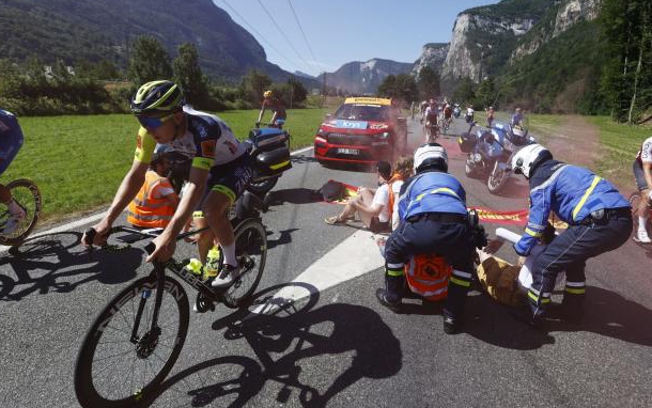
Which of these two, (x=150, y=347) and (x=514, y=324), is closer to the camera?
(x=150, y=347)

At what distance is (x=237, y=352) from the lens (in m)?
2.89

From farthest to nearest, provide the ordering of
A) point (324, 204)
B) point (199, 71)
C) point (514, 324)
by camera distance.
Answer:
1. point (199, 71)
2. point (324, 204)
3. point (514, 324)

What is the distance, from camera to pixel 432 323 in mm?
3313

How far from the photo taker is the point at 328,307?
11.6ft

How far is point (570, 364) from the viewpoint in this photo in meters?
2.76

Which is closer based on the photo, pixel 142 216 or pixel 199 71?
pixel 142 216

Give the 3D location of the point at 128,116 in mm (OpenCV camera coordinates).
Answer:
(-14422, -6395, 26320)

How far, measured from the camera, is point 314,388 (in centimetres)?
254

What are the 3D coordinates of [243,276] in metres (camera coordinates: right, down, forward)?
(-0.85, 0.75, 3.63)

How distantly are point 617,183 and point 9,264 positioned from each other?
13.0m

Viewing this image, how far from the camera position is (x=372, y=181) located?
351 inches

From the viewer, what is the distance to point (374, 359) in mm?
2818

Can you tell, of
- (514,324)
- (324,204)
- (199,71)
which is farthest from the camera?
(199,71)

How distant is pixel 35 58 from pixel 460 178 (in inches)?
1246

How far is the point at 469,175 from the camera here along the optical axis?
1008 cm

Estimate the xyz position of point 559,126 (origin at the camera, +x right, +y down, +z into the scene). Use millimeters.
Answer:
(19495, -6456, 27683)

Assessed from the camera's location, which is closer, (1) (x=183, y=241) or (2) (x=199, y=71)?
(1) (x=183, y=241)

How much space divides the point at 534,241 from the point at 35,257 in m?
5.57

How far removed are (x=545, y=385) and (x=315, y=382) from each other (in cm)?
177

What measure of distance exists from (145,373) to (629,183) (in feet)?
39.0

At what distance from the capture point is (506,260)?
4.67 m

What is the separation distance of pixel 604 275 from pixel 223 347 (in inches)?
185
